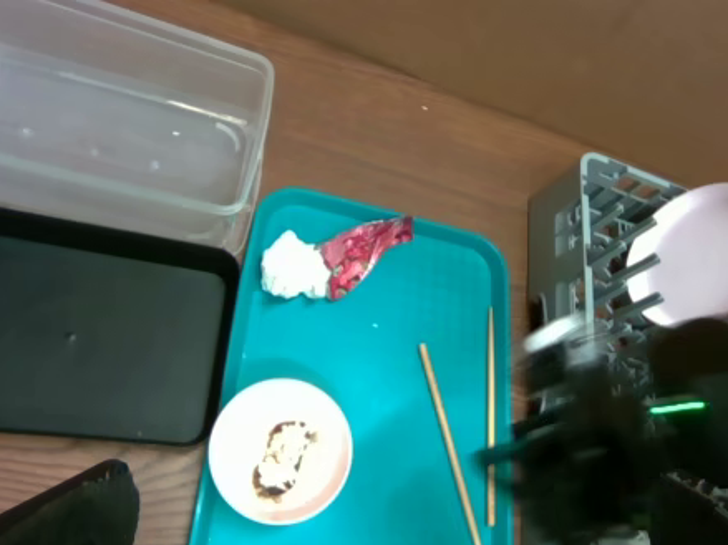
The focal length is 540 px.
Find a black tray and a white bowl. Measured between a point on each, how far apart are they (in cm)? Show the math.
Black tray: at (47, 322), depth ≈ 46.7 cm
White bowl: at (279, 400), depth ≈ 48.7 cm
Difference in the image plane ≈ 21.2 cm
Depth difference = 48.7 − 46.7 = 2.0 cm
Total distance = √(difference in the image plane² + depth difference²) = √(21.2² + 2.0²) = 21.3 cm
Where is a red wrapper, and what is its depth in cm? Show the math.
Position in the image: (352, 250)
Edge pixels: (347, 231), (375, 264)
Size in the image = √((375 − 347)² + (264 − 231)²) = 43 px
Physical size ≈ 4.5 cm
Distance from the camera = focal length × physical size / size in the image = 540 × 4.5 / 43 = 56.5 cm
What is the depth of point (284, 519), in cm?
44.9
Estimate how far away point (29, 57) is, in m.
0.537
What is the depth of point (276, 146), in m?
0.619
